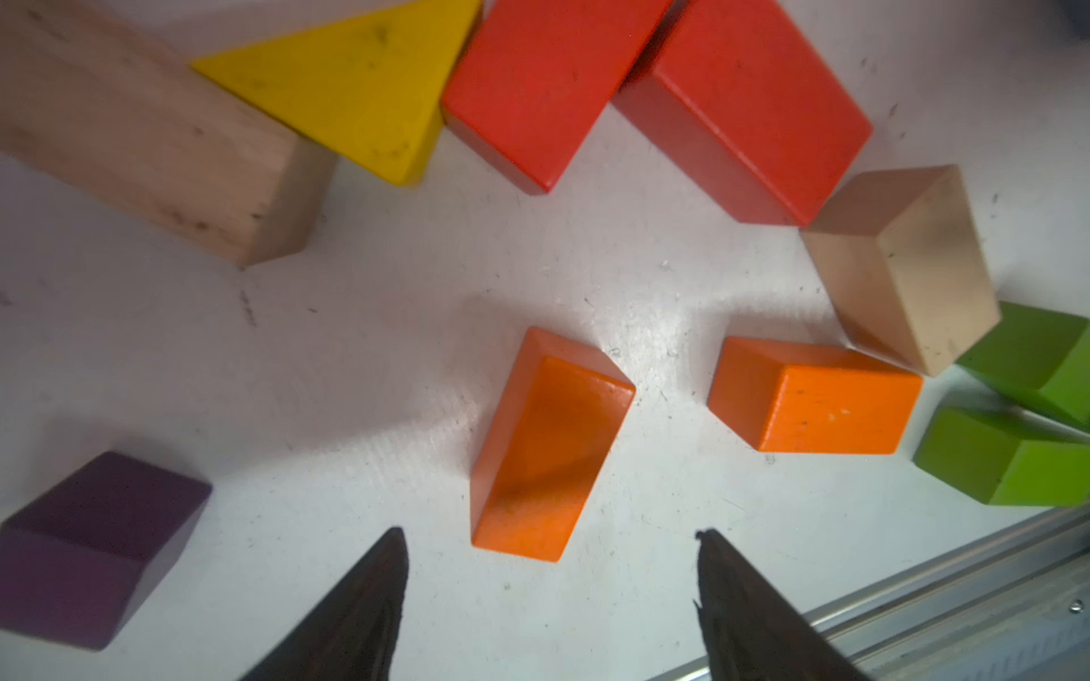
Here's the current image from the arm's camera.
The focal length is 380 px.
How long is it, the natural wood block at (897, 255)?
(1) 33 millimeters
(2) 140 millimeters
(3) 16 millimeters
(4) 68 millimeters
(4)
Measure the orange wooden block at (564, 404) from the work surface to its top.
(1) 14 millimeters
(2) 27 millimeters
(2)
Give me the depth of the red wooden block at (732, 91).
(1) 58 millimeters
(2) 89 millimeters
(2)
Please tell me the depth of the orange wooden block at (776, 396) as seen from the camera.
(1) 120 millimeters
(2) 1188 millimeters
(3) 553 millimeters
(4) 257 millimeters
(1)
